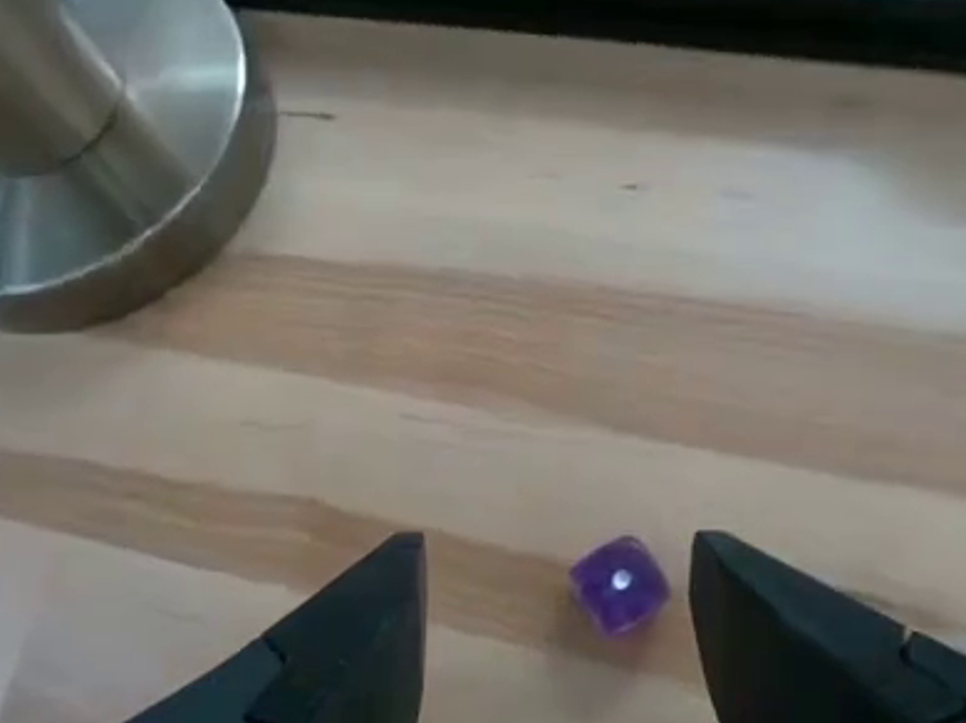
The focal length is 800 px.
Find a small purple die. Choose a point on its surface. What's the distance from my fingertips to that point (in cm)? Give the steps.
Where the fingertips would meet: at (572, 558), depth ≈ 10.9 cm
Small purple die: at (617, 580), depth ≈ 14.4 cm
Ahead = object depth - fingertip depth = 14.4 - 10.9 = 3.5 cm
Right of the fingertips ≈ 1.1 cm
Down from the fingertips ≈ 1.0 cm
Distance = sqrt(ahead^2 + right^2 + down^2) = sqrt(3.5^2 + 1.1^2 + 1.0^2) = 3.8 cm
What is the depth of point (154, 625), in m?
0.159
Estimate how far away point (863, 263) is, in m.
0.166
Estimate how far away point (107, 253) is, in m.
0.170
